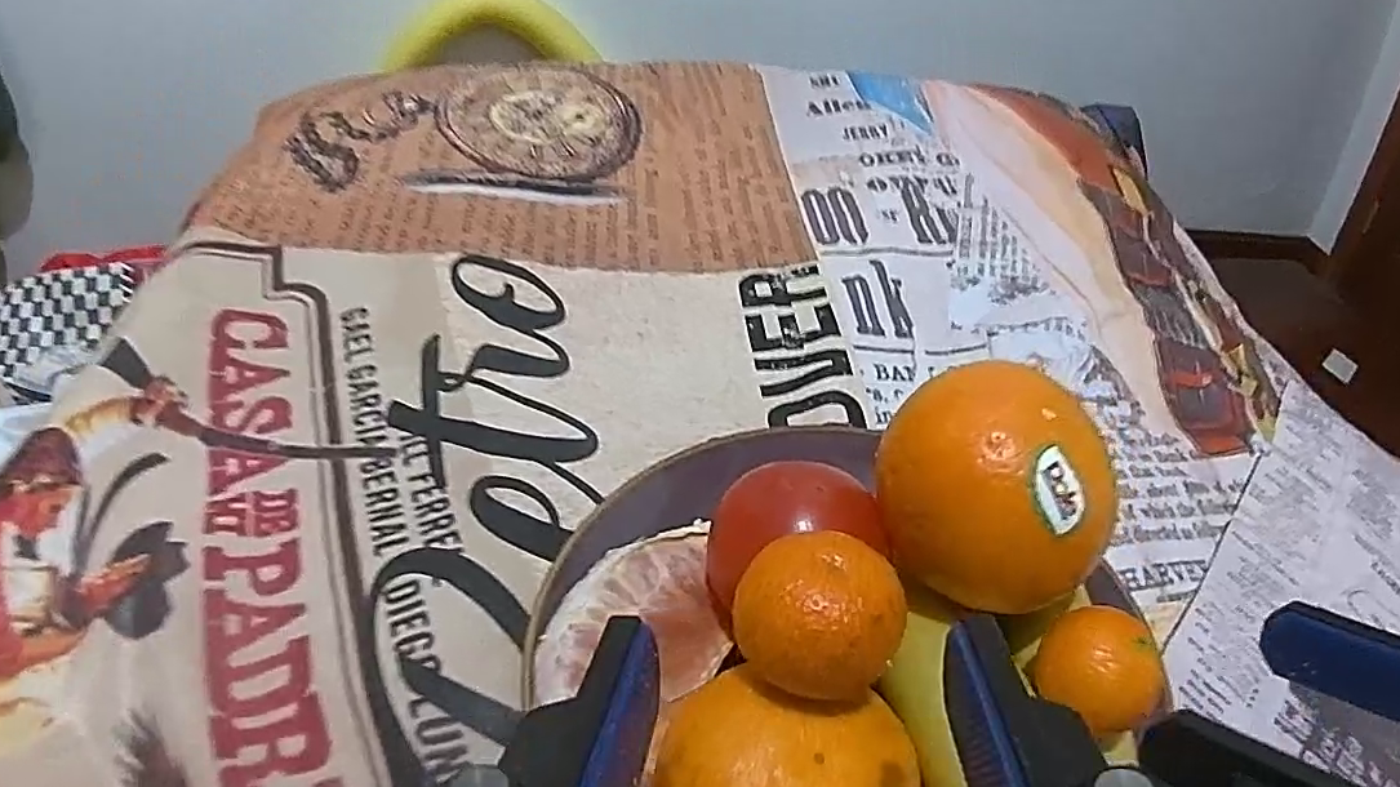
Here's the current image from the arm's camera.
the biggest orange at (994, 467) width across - 5.9 centimeters.
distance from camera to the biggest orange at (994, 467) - 17.8 centimeters.
